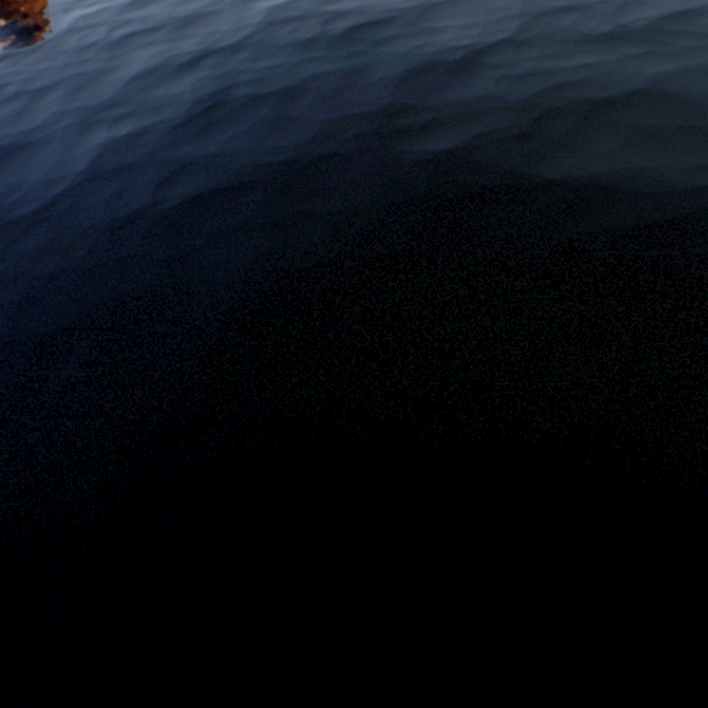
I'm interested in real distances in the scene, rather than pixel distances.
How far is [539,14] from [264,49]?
61.2ft

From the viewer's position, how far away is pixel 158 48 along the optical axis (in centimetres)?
4368

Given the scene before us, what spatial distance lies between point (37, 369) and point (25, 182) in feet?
52.2

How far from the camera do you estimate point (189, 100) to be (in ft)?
118

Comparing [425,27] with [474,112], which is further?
[425,27]

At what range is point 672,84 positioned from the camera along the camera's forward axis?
2546cm

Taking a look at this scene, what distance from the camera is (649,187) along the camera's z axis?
68.7 feet

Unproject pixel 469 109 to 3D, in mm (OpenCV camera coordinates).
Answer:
(6112, -12721, 28054)

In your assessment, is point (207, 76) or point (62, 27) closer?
point (207, 76)

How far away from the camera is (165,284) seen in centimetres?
2415

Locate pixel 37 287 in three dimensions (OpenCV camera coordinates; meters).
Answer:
(-13.35, -2.93, 26.03)

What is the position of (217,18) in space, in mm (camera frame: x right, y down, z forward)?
(-10558, -26978, 45798)

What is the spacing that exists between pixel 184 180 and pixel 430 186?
42.5ft

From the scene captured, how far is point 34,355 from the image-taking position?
2306 centimetres

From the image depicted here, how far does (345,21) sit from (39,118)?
21.4 metres

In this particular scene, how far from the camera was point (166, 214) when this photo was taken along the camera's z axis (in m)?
27.7

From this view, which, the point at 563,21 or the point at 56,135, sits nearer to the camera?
the point at 563,21

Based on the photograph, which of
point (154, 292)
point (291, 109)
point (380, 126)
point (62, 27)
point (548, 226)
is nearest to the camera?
point (548, 226)

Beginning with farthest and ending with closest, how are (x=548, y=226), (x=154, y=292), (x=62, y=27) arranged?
(x=62, y=27), (x=154, y=292), (x=548, y=226)

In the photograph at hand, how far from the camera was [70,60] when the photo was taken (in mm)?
45709

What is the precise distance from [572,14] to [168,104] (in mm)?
25888

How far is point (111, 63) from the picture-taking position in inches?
1710

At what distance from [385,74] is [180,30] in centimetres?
2173
